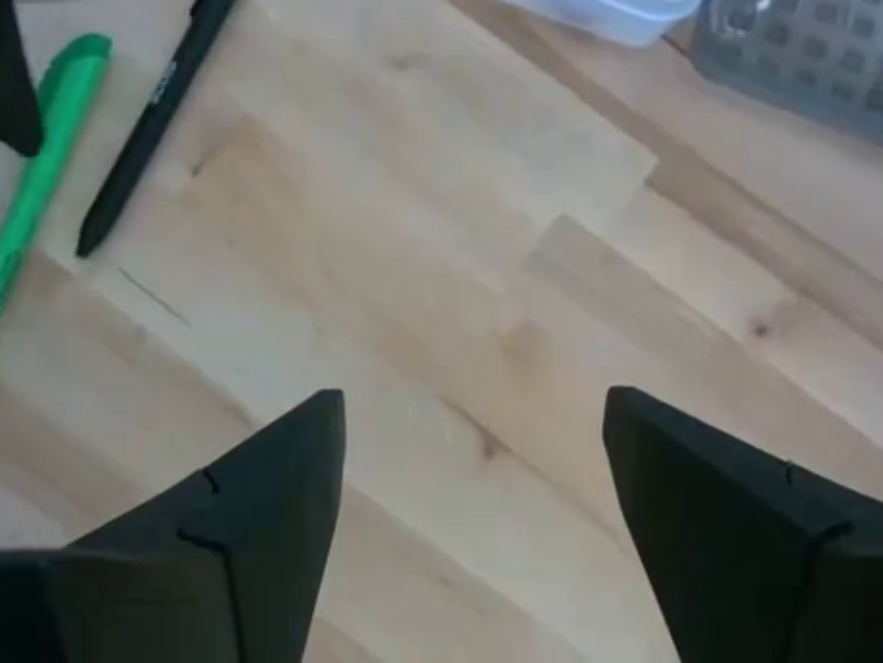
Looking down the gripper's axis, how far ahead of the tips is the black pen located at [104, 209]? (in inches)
Something like 5.3in.
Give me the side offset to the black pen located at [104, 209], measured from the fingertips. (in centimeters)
It's 13.3cm to the left.
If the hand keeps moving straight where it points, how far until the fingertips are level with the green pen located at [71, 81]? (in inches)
Around 6.2in to go.
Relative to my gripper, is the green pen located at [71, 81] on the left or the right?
It's left for the green pen located at [71, 81].
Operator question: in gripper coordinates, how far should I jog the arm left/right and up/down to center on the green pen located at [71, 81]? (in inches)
Move the gripper 5.9in to the left and 2.3in up.
